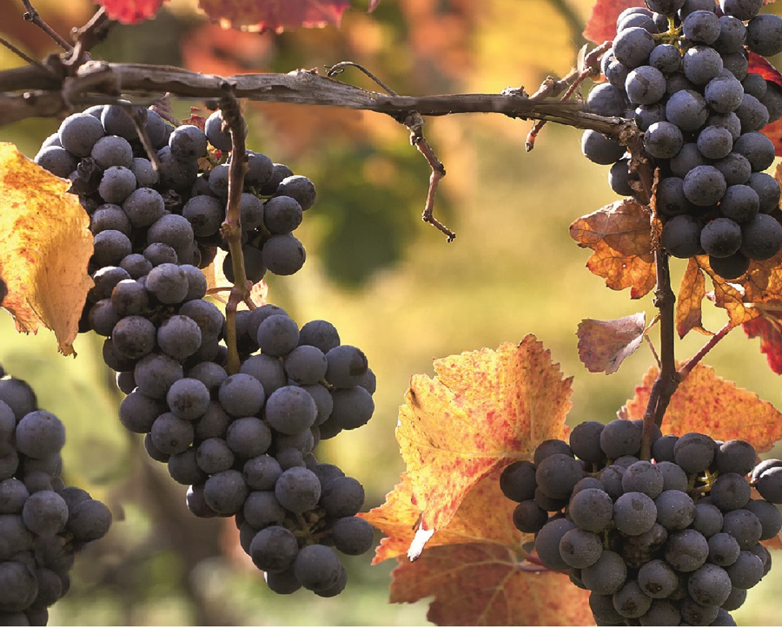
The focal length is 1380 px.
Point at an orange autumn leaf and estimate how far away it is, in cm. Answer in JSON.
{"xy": [478, 420], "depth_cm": 49.3}
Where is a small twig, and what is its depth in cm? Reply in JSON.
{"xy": [235, 224], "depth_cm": 43.1}
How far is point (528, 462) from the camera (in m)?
0.493
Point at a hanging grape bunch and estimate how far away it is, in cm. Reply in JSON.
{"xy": [188, 338], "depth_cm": 41.6}
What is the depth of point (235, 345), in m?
0.438
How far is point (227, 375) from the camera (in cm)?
43.2
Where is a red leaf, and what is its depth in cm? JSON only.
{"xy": [609, 341], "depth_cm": 50.2}
